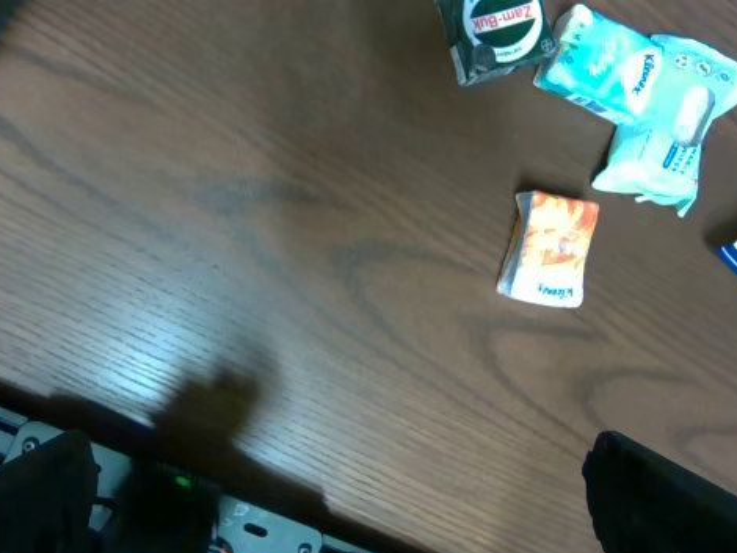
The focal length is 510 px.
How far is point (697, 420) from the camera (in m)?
0.40
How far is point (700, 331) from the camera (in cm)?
39.4
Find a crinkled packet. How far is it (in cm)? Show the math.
Location: (557, 221)
Edges: (538, 302), (559, 198)
Span in the image = √((559 - 538)² + (302 - 198)²) = 106 px
True span ≈ 7.0 cm
Distance from the camera = focal length · true span / span in the image = 510 · 7.0 / 106 = 33.7 cm
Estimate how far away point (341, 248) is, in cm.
34.7
